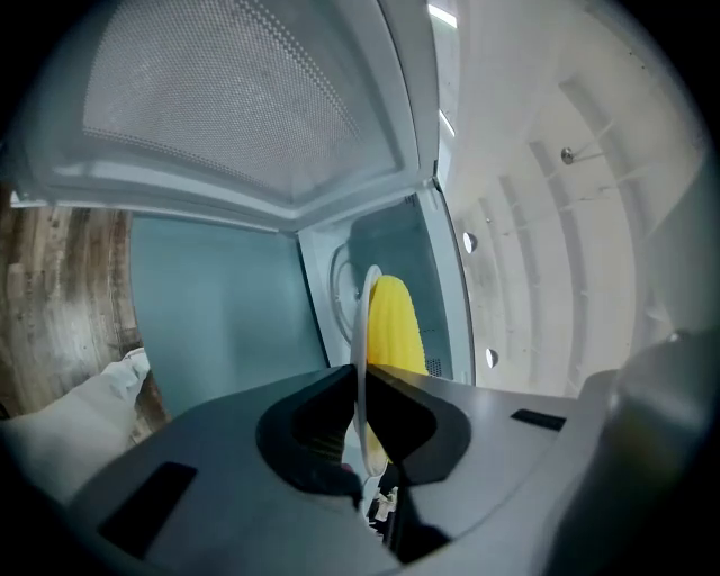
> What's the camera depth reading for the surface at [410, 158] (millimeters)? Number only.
144
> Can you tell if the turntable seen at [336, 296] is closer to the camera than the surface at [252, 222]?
no
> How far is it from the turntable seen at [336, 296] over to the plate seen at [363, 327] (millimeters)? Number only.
197
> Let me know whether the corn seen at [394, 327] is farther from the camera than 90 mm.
yes
